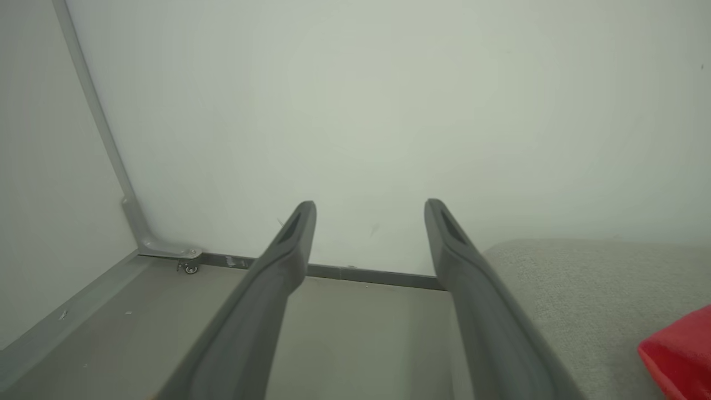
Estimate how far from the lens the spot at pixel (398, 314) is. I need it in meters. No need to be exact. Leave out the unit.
0.74

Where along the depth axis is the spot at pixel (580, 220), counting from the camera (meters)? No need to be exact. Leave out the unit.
0.61

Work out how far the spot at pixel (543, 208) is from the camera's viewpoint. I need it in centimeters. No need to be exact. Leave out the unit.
62

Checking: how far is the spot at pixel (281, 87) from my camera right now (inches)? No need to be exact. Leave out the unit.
24

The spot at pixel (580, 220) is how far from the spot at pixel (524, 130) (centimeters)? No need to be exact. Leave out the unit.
26

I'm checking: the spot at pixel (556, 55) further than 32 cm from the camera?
yes

